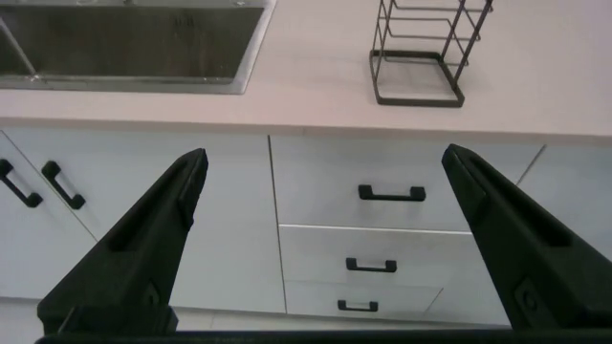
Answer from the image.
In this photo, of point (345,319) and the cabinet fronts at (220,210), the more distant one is point (345,319).
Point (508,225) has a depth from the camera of 3.5 in.
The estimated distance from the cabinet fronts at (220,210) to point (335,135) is 9.8 in.
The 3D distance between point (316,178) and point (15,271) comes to 29.3 in.
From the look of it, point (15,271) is 27.6 in from the camera.
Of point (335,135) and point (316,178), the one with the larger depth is point (316,178).
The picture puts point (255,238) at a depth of 22.5 in.
